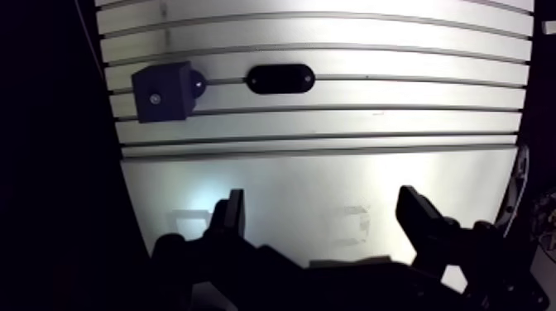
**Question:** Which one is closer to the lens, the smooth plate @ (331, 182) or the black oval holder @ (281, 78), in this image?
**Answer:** the black oval holder

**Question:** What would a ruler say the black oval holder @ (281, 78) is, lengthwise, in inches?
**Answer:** around 4.4 inches

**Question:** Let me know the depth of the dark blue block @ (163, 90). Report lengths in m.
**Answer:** around 0.425 metres

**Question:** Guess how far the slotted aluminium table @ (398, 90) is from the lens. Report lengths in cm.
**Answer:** around 48.7 centimetres

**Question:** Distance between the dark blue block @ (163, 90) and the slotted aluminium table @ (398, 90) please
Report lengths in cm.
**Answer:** around 37.0 centimetres

